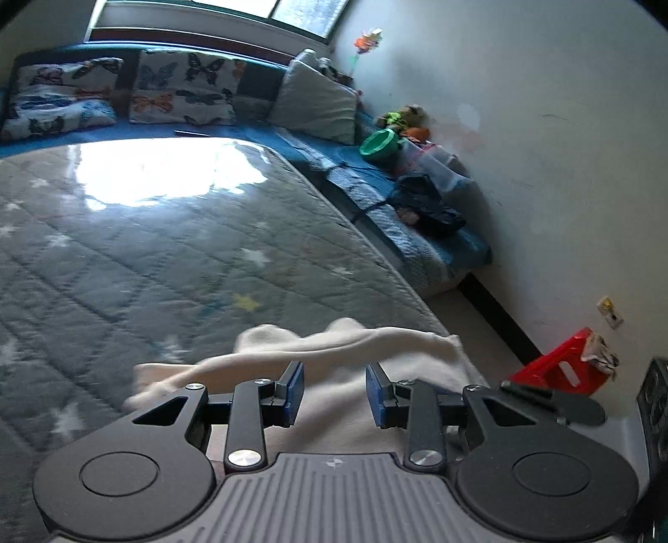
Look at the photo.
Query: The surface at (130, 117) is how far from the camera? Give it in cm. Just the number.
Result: 108.1
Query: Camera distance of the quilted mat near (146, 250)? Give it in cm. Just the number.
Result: 23.3
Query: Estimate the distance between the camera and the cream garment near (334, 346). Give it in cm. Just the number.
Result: 21.6
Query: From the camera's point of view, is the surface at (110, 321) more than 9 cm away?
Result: Yes
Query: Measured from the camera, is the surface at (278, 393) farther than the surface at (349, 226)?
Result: No
